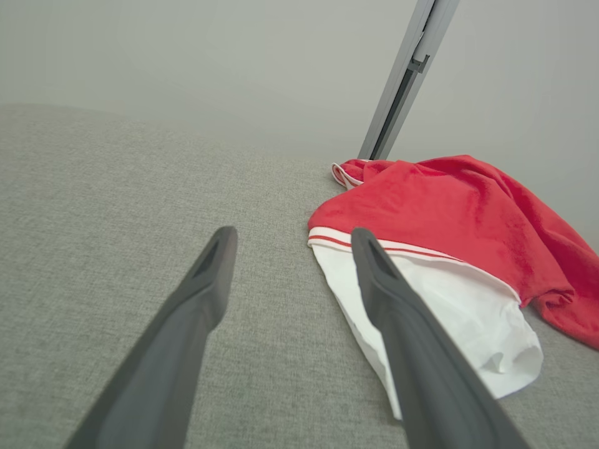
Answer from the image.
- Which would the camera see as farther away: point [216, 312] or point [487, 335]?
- Point [487, 335].
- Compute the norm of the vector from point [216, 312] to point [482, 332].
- About 7.4 inches.
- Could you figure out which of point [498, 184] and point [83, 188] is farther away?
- Point [498, 184].
